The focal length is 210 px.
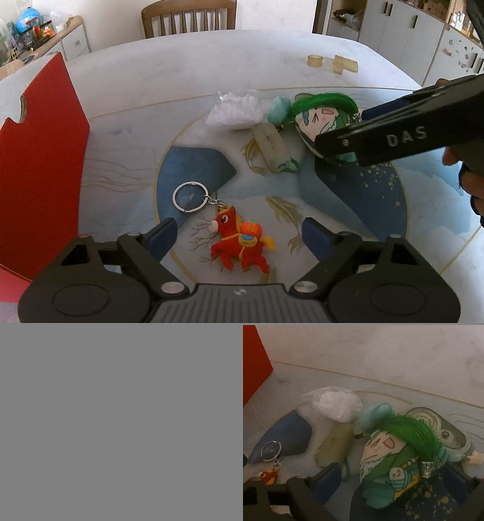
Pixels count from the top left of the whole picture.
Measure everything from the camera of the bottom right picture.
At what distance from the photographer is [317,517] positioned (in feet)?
0.21

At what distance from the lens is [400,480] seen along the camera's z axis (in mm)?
155

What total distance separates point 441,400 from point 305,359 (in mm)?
240

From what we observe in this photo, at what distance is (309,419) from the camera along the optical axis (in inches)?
10.07

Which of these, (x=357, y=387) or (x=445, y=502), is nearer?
(x=445, y=502)

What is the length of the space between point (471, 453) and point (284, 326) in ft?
1.66

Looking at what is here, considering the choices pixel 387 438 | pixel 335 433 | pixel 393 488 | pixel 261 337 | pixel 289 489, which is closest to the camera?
pixel 289 489

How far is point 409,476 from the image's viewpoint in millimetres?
157

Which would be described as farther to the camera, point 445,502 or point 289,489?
point 445,502

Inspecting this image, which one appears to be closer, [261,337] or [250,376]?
[250,376]

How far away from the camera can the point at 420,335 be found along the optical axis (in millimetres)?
347

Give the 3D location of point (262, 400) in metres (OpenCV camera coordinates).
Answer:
(-0.157, -0.033, 0.297)

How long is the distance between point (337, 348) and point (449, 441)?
256mm

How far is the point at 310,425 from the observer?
249 mm

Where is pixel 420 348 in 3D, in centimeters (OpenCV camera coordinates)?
(9.1, -12.1, 31.9)

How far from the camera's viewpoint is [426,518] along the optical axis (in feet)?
0.53

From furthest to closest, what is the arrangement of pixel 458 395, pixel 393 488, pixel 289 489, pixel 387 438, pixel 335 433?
pixel 458 395 → pixel 335 433 → pixel 387 438 → pixel 393 488 → pixel 289 489

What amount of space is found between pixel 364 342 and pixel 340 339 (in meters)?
0.05

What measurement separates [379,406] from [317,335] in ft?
0.90

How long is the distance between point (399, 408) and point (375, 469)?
10.5 cm

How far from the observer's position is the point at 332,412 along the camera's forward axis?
22.5 centimetres

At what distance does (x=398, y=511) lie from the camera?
6.73 inches

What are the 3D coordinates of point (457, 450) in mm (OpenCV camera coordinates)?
(86, 26, 182)
